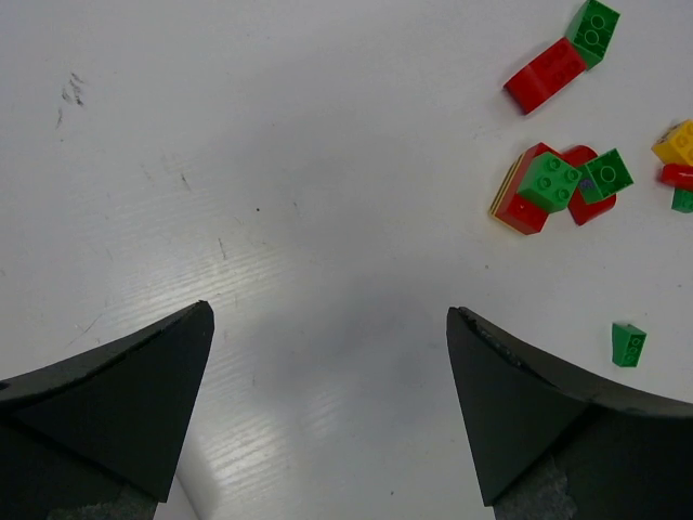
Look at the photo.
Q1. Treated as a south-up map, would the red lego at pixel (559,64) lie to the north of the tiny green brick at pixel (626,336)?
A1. No.

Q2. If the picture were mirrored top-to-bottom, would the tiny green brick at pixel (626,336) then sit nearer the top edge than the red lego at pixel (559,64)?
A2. Yes.

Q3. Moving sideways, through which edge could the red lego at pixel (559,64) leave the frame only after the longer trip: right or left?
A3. Left.

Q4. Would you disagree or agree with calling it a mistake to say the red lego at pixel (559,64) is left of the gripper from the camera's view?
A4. Agree.

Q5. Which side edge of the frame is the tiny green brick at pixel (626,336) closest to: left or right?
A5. Right.

